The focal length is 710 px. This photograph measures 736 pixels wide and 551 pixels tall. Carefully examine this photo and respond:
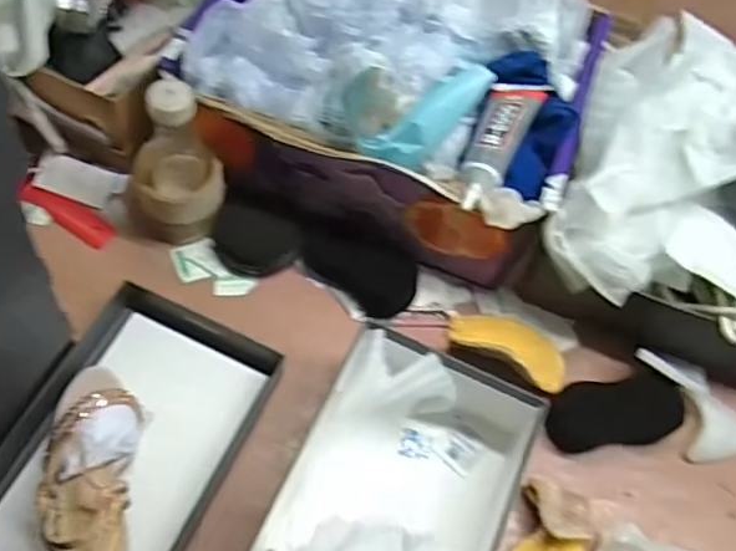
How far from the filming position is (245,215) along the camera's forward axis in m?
0.749

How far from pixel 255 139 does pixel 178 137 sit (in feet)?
0.260

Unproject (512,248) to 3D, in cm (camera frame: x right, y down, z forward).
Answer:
(14.0, -2.6, 71.4)

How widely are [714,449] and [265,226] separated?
494 millimetres

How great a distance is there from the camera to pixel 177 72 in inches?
27.30

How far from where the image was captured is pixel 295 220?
2.442 feet

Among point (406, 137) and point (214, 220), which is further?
point (214, 220)

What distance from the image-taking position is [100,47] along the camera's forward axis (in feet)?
2.626

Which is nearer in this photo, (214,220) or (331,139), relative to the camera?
(331,139)

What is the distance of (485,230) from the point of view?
67.8 cm

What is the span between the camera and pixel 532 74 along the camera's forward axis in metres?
0.733

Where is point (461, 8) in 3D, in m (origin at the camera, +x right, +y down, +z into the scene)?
(0.101, -0.297, 0.816)

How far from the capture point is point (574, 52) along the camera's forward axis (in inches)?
29.97

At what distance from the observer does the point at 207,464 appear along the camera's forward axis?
2.083 feet

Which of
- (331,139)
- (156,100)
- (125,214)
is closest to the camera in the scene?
(156,100)

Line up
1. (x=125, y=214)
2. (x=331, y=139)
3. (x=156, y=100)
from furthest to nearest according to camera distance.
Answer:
(x=125, y=214), (x=331, y=139), (x=156, y=100)

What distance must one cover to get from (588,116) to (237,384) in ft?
1.459

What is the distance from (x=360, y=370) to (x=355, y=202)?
182 millimetres

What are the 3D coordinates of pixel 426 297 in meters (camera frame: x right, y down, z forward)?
(0.060, 0.024, 0.752)

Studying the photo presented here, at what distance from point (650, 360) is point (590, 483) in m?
0.133

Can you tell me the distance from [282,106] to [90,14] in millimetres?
250

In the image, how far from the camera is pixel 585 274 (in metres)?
0.671

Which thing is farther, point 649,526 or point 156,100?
point 649,526
